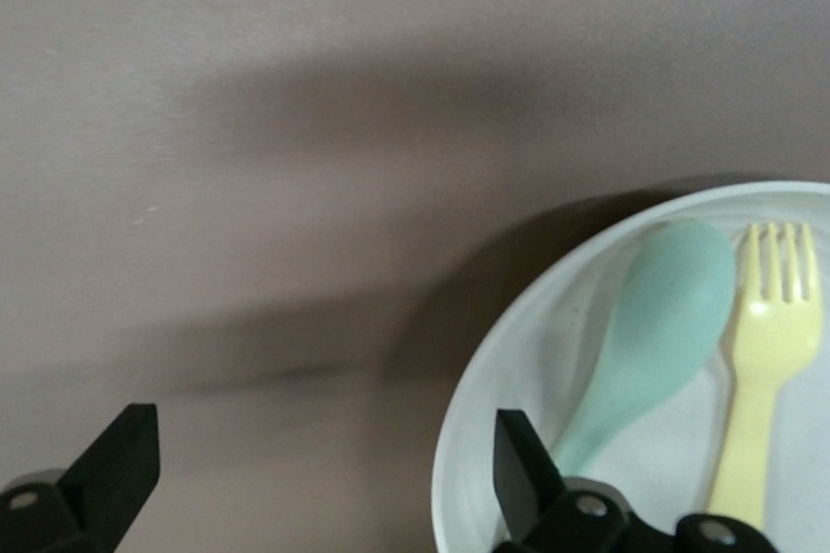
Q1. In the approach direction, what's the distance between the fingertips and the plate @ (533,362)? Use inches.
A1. approx. 1.6 inches

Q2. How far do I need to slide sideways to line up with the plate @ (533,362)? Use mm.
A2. 71 millimetres to the right

